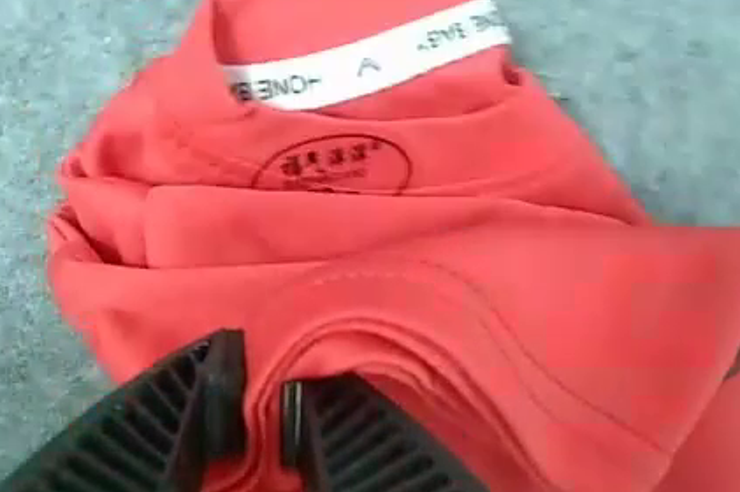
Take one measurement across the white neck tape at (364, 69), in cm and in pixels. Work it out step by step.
Physical size ≈ 5.5 cm
Edges: (237, 97), (504, 24)
Apparent size = √((504 - 237)² + (97 - 24)²) = 277 px
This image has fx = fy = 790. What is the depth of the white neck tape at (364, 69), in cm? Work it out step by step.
Depth = focal length · physical size / apparent size = 790 · 5.5 / 277 = 15.7 cm
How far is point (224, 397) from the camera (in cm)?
11.9
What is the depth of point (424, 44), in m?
0.15
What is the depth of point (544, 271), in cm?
13.2
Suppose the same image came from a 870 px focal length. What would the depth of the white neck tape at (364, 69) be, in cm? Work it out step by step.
Depth = focal length · physical size / apparent size = 870 · 5.5 / 277 = 17.3 cm
